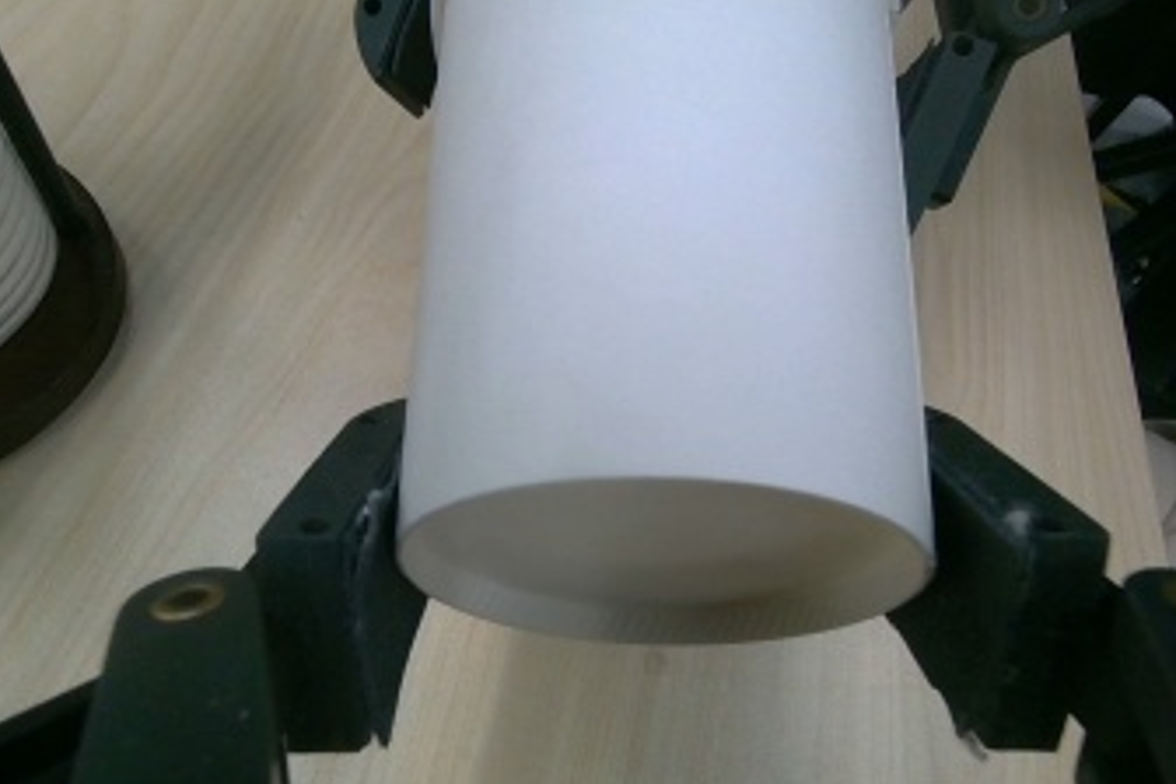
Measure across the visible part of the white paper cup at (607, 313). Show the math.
Physical span: about 4.8 cm
Opposite edges: (421, 313), (915, 313)
Apparent span = 915 - 421 = 494 px
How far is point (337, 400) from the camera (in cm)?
20.0
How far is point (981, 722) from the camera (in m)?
0.072
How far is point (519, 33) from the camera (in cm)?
7.6
